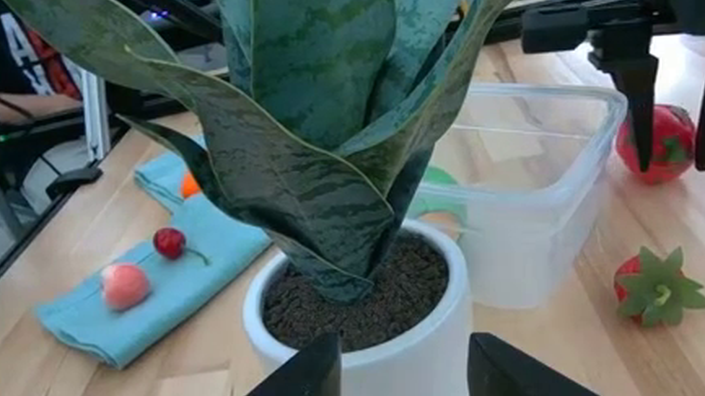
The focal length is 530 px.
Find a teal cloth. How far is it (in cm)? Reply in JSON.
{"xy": [100, 331], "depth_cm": 34.5}
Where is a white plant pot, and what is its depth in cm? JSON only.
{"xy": [404, 375], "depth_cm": 19.1}
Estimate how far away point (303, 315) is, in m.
0.225
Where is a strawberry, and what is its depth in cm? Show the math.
Location: (656, 292)
Opposite edges: (636, 257), (674, 325)
Size in the image = sqrt((674 - 636)^2 + (325 - 257)^2) = 78 px
Physical size: about 3.8 cm
Depth = focal length * physical size / size in the image = 530 * 3.8 / 78 = 25.8 cm
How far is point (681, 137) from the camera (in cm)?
32.1
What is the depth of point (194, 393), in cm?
29.4
